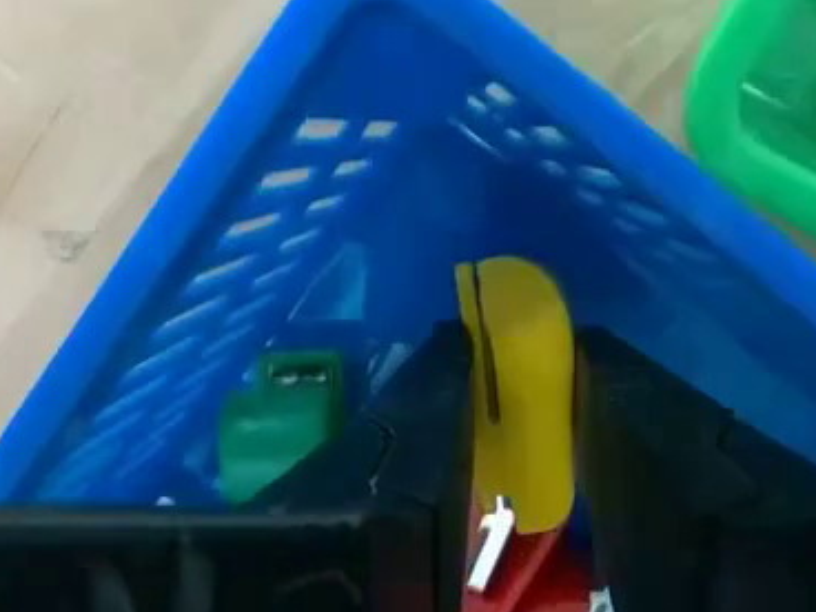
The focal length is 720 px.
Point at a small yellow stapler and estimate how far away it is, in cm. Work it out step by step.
Location: (515, 340)
Opposite edges: (511, 258), (532, 532)
Apparent size = sqrt((532 - 511)^2 + (532 - 258)^2) = 275 px
True size: about 3.9 cm
Depth = focal length * true size / apparent size = 720 * 3.9 / 275 = 10.2 cm
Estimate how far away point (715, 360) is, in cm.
13.0
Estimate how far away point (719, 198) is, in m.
0.066
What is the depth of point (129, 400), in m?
0.094
